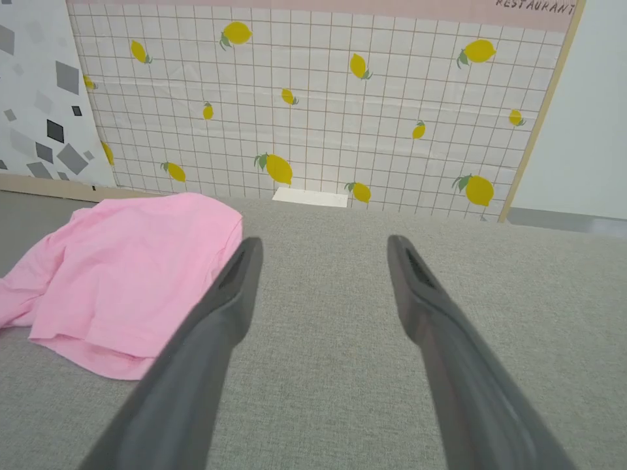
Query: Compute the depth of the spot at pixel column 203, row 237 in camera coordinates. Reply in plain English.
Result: The z-distance from the camera to the spot at pixel column 203, row 237 is 319 mm.
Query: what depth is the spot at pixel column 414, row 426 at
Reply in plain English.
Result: Looking through the camera, the spot at pixel column 414, row 426 is about 211 mm away.
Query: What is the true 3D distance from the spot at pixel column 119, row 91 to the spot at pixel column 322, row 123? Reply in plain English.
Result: In the real scene, the spot at pixel column 119, row 91 and the spot at pixel column 322, row 123 are separated by 614 mm, point to point.
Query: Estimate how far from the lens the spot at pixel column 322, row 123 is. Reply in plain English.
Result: Seen from the camera, the spot at pixel column 322, row 123 lies at a depth of 895 mm.
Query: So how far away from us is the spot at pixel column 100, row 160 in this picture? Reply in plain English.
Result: The picture puts the spot at pixel column 100, row 160 at a depth of 1065 mm.
